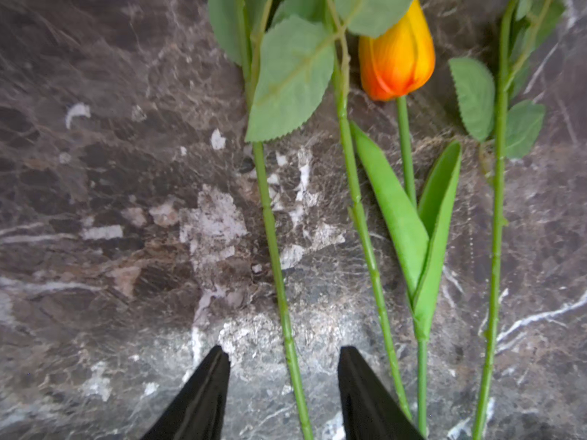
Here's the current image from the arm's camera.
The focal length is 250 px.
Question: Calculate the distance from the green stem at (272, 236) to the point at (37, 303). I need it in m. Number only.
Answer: 0.112

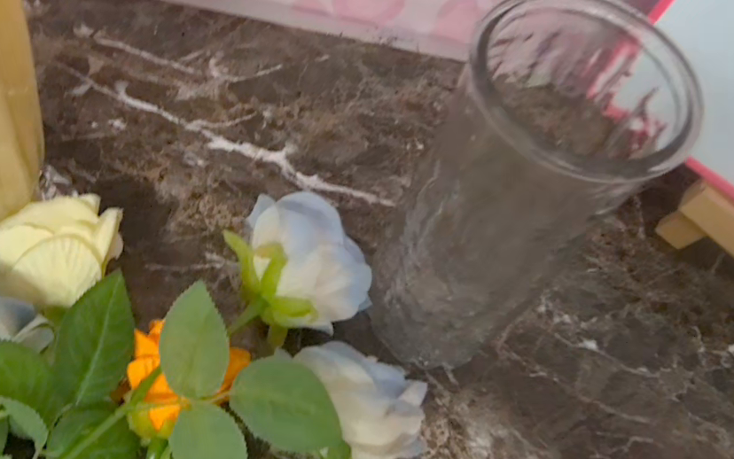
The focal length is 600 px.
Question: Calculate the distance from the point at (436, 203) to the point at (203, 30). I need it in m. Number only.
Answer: 0.288

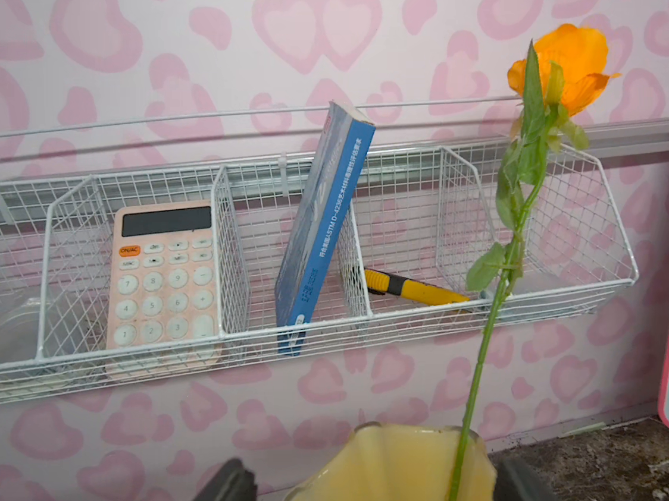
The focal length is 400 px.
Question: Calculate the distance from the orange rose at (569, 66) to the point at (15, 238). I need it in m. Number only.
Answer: 0.496

